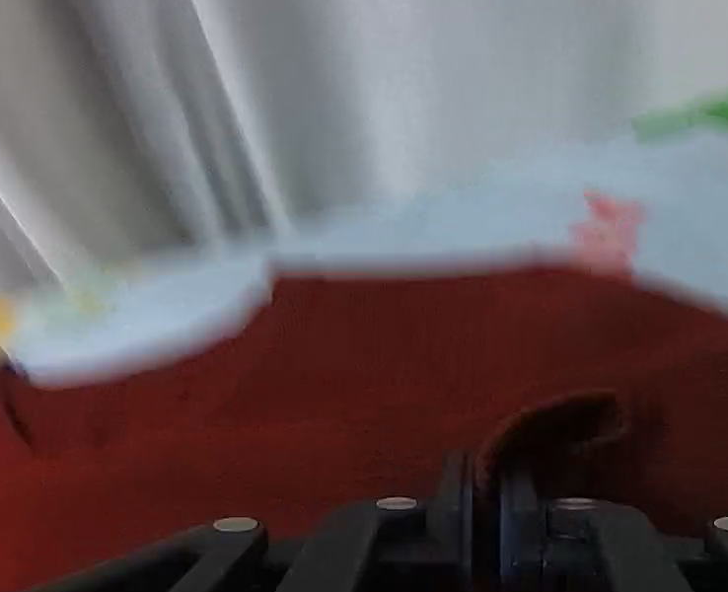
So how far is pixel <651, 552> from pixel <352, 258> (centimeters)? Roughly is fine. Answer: 24 centimeters
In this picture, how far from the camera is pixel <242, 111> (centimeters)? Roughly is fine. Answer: 38 centimeters
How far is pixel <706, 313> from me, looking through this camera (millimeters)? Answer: 204 millimeters
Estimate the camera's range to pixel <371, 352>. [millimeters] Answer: 255 millimeters
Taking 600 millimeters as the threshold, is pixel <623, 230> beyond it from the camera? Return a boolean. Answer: false
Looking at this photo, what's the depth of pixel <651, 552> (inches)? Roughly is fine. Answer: 3 inches
